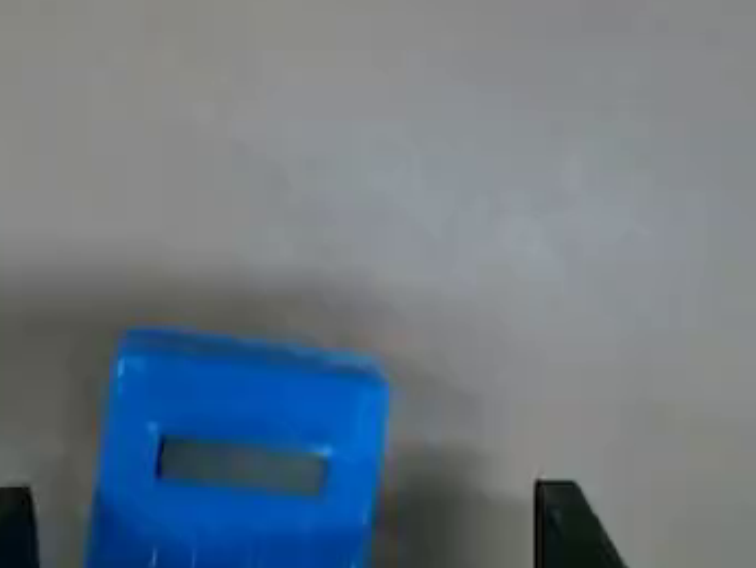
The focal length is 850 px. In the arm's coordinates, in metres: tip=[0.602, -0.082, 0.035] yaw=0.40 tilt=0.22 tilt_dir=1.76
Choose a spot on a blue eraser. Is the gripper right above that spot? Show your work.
Blue eraser: at (221, 525)
Where the gripper would land: (292, 490)
Offset right in the image ≈ -0.013 m
Offset up in the image ≈ -0.004 m
Image right, in the arm's axes = (cos(yaw), sin(yaw)) = (cos(0.40), sin(0.40)) = (0.921, 0.389)
Image up, in the arm's axes = (-sin(yaw), cos(yaw)) = (-0.389, 0.921)
Move = offset right · image right + offset up · image up = -0.013 · (0.921, 0.389) + (-0.004) · (-0.389, 0.921) = (-0.010, -0.009) m
Goal = tip + move = (0.602, -0.082) + (-0.010, -0.009) = (0.592, -0.091) m
Length of the move = √((-0.010)² + (-0.009)²) = 0.013 m
Lined up (within 0.02 m)? 0.013 < 0.02, so yes
